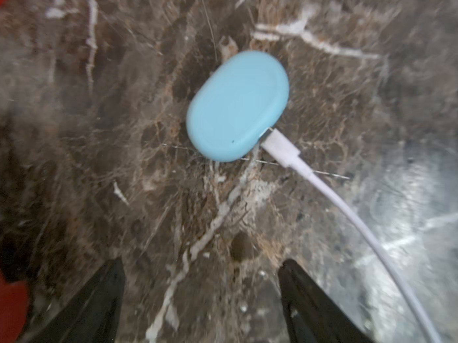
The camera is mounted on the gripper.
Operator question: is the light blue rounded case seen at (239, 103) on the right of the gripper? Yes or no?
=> Yes.
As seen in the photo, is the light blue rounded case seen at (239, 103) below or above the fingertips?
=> Above.
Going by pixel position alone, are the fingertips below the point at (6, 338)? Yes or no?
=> No.
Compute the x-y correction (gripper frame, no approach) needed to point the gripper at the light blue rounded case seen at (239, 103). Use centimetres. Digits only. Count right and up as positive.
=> (2, 6)
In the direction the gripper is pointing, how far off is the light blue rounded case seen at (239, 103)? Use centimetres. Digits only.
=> 4
